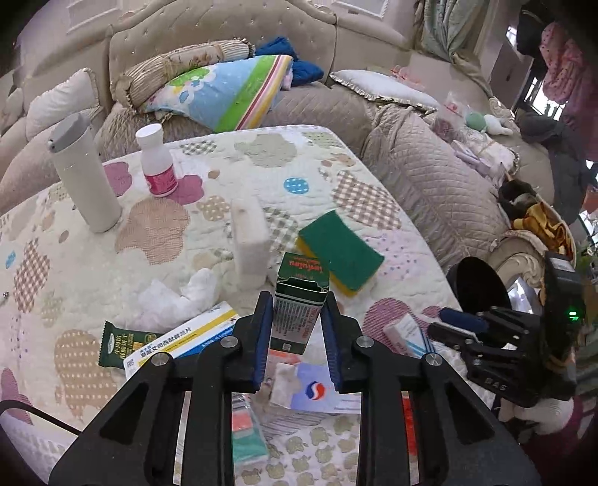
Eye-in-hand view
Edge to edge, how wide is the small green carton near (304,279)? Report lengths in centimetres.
2.2 cm
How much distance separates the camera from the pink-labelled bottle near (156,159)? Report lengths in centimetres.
26.2 cm
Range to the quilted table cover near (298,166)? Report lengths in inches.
15.6 in
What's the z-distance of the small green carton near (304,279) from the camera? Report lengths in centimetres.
10.5 cm
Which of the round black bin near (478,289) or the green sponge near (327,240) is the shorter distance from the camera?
the green sponge
